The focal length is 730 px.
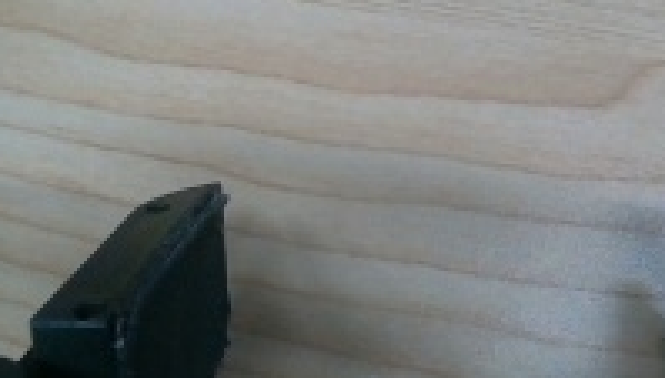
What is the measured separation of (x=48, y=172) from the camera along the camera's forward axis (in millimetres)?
123

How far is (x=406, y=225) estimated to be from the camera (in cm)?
11.4

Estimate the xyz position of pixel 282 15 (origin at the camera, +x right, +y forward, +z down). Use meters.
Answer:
(-0.009, 0.138, -0.033)

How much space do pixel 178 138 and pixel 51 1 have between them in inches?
1.67

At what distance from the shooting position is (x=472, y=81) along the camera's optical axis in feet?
0.419

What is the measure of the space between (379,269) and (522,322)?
0.023 m

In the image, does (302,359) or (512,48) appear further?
(512,48)

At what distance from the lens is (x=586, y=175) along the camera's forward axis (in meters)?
0.117

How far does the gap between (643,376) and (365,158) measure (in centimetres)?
5.4

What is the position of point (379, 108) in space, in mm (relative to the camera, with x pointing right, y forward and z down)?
(8, 126, -14)

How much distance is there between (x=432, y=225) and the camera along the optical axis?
0.374 feet

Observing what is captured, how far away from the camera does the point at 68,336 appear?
0.065 meters

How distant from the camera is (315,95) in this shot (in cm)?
12.8

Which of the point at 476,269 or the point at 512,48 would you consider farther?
the point at 512,48

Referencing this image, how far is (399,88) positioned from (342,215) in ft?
0.089

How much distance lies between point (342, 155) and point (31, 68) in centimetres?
5.9

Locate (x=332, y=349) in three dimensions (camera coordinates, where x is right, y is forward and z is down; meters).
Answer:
(0.000, 0.105, 0.023)

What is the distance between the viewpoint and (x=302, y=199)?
11.8 centimetres

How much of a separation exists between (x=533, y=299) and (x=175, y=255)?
0.056 metres

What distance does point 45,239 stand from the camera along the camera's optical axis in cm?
11.7
